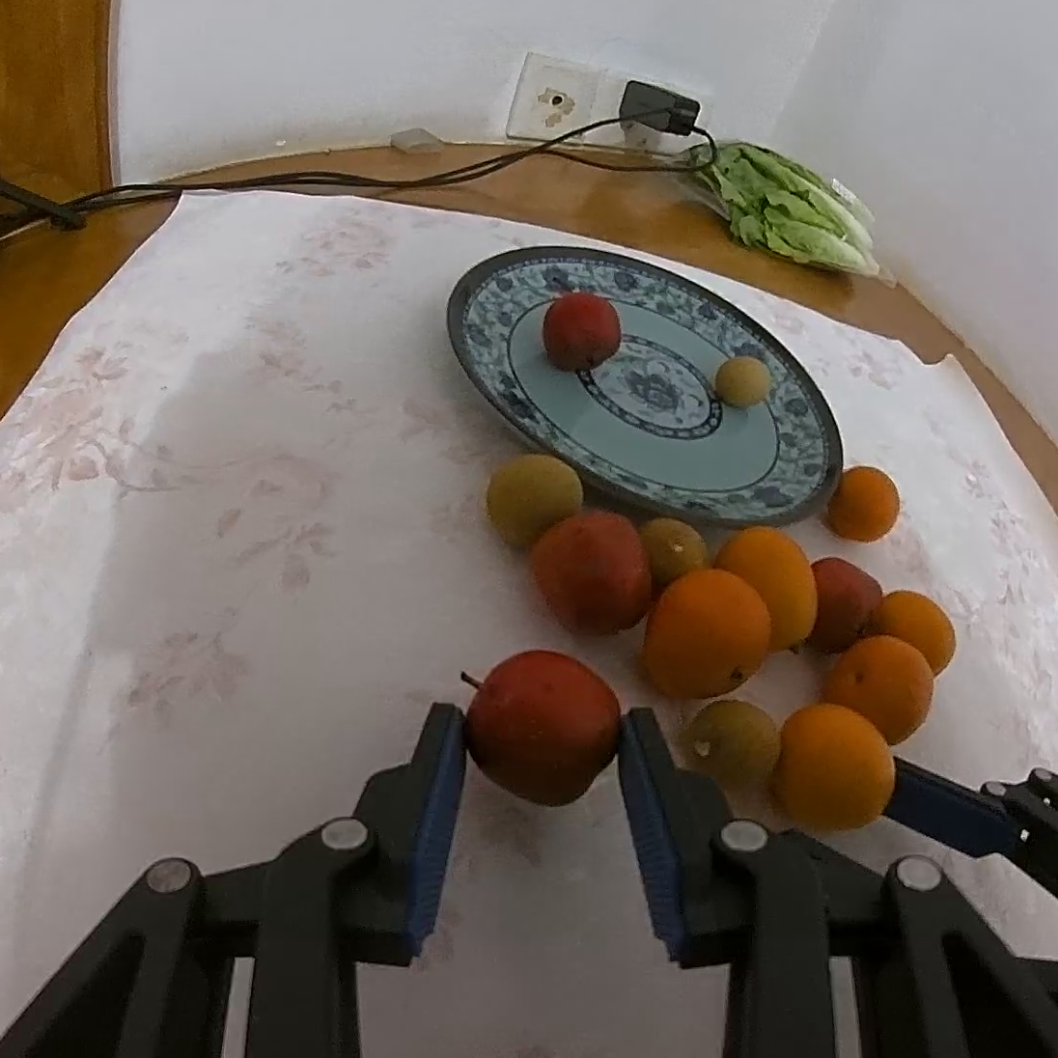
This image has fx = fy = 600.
What's the actual width across the red apple (millimeters)? Format: JSON
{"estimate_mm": 30}

How far does the blue patterned plate lie from the point of view of this shot (millimeters)? Format: JSON
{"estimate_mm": 237}

Could you work out the distance between the red apple at (542, 738) and the blue patterned plate at (793, 451) (millimeters)? Format: JSON
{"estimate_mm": 187}

Hey, which is nearer the camera, the red apple or the bagged lettuce? Format: JSON
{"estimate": "red apple"}

